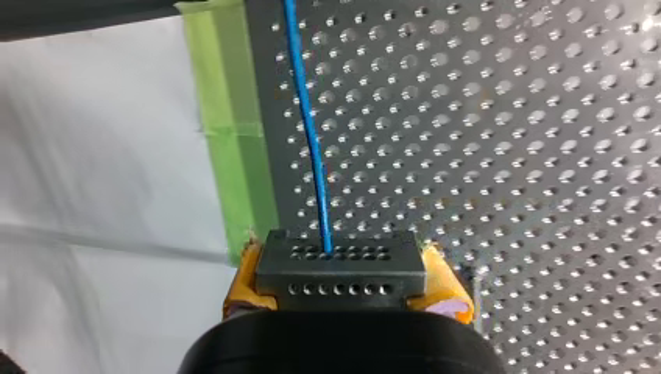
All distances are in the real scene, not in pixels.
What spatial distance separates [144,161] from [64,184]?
0.10m

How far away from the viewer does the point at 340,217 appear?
1.192 feet

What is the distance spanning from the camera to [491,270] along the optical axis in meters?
0.34

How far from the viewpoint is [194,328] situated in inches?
17.88

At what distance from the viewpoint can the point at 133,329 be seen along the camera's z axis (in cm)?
48.4

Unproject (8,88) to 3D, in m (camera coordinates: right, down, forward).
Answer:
(-0.287, -0.100, 0.417)

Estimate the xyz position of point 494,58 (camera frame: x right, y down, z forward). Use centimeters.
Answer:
(10.2, -8.9, 29.5)

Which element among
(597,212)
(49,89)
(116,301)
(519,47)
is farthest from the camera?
(116,301)

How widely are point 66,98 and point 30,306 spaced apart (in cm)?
25.6

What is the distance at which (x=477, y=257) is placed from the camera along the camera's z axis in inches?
13.60

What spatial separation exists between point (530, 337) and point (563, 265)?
6.4 centimetres

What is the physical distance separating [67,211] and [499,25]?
1.336 feet

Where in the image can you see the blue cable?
(307, 133)

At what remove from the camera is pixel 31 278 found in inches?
19.71

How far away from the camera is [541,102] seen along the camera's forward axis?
0.973 feet

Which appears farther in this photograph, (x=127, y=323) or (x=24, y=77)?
(x=127, y=323)

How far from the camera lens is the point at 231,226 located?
39.6 centimetres

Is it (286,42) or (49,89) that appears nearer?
(286,42)

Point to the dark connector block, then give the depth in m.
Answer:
(340,261), 0.123 m
